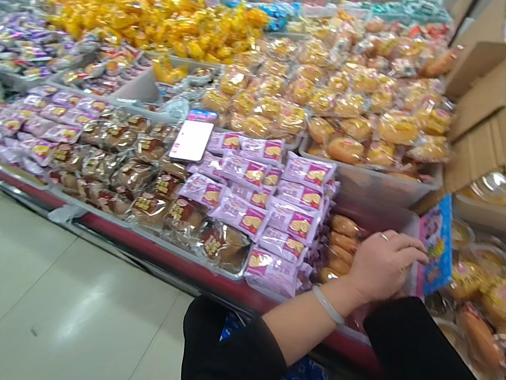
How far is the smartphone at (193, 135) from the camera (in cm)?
57.3
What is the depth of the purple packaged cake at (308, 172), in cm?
50.3
